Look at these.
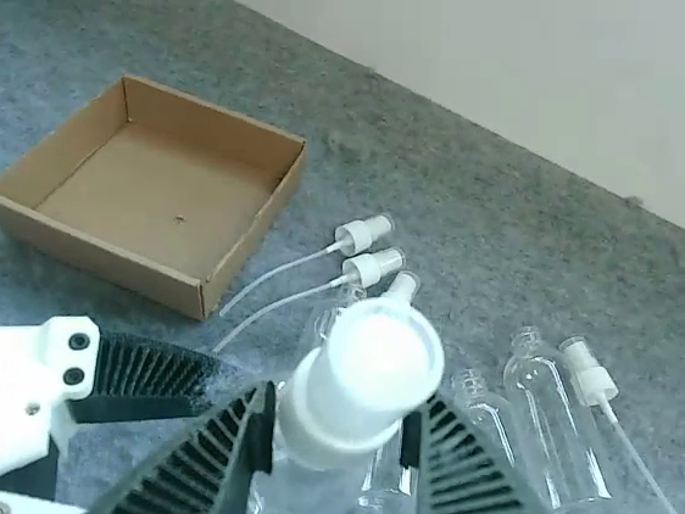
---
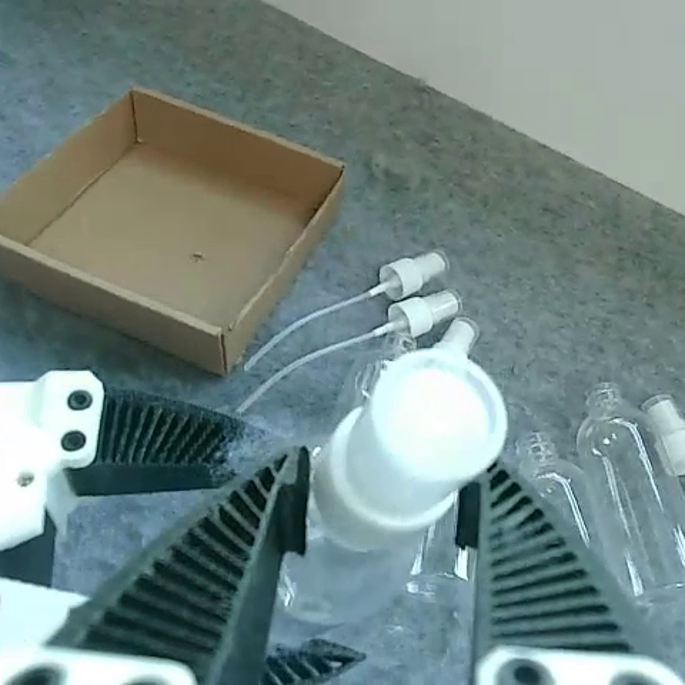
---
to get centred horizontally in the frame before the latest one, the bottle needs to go left.
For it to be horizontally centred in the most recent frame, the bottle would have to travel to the left.
